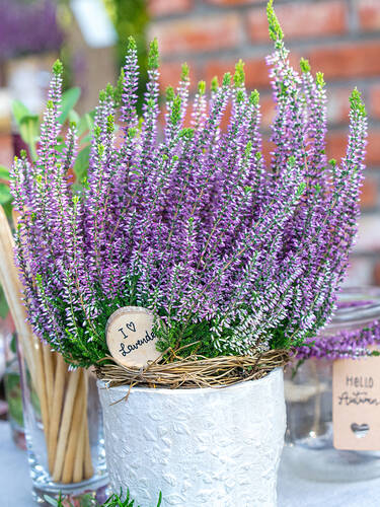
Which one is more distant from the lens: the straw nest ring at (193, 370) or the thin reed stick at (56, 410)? the thin reed stick
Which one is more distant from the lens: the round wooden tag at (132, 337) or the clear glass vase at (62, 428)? the clear glass vase
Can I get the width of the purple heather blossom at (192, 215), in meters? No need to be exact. 0.24 meters
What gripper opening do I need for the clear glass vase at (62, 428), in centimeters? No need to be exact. 6 centimeters
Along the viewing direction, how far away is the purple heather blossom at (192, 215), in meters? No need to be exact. 0.60 meters
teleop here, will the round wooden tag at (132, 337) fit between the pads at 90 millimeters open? yes
